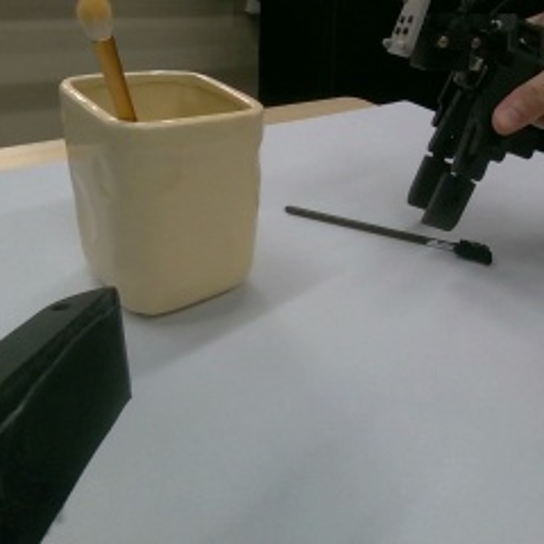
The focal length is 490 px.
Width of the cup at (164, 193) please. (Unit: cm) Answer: 9.6 centimetres
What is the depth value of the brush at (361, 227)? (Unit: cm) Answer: 38.0 centimetres
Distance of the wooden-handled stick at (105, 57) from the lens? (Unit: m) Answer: 0.186 metres
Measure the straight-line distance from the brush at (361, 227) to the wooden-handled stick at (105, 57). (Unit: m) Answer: 0.232 metres
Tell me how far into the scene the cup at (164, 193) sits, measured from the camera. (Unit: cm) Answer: 22.4 centimetres
